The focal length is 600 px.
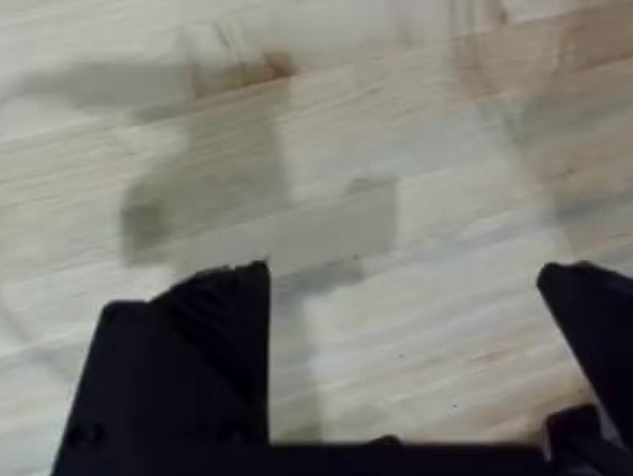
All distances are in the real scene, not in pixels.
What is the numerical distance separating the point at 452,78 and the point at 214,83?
17.6 cm

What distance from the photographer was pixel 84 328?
40.9cm

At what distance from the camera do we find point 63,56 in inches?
14.82

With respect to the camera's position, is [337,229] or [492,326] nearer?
[337,229]

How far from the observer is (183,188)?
41.1 centimetres

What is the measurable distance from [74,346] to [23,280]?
5.8 centimetres

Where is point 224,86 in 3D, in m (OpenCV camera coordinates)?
(-0.063, -0.104, 0.407)

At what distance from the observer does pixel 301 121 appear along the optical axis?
0.425m

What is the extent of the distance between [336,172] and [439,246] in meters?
0.102

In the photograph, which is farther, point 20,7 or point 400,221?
point 400,221

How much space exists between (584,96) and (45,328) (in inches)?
17.21

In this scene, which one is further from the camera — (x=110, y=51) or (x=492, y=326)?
(x=492, y=326)

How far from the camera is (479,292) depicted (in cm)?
48.5

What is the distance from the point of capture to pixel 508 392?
19.99 inches

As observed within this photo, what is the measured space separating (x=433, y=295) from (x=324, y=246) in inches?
3.84

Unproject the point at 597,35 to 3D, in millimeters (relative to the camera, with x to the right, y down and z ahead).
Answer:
(214, -155, 475)

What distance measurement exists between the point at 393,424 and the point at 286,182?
0.698 ft

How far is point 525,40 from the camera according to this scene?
0.459 m

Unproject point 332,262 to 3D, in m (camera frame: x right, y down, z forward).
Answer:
(0.012, 0.018, 0.449)

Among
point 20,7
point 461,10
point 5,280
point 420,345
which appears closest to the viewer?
point 20,7

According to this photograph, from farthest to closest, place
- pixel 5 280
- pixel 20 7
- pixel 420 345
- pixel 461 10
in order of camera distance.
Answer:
1. pixel 420 345
2. pixel 461 10
3. pixel 5 280
4. pixel 20 7

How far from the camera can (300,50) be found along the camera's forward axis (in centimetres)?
41.6

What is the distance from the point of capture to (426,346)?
0.481 meters
